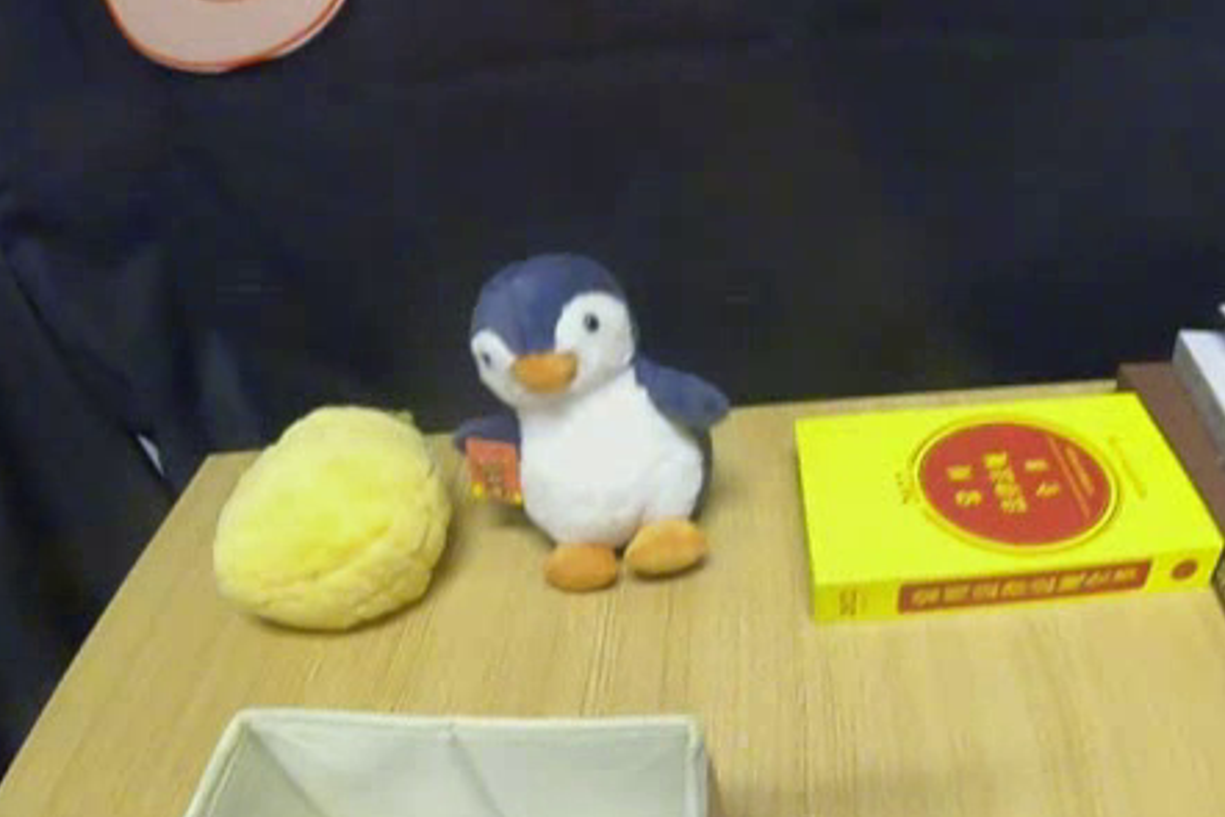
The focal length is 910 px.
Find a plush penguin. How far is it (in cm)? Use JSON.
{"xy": [591, 419], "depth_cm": 55.2}
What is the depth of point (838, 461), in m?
0.594
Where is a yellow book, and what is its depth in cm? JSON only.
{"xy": [1007, 502], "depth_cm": 52.6}
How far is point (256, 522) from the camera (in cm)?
55.4
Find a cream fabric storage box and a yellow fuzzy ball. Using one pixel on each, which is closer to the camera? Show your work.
Cream fabric storage box: at (461, 771), depth ≈ 33.1 cm
Yellow fuzzy ball: at (333, 516), depth ≈ 54.8 cm
Comparison: 33.1 < 54.8
Closer to the camera: cream fabric storage box
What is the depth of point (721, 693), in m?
0.501
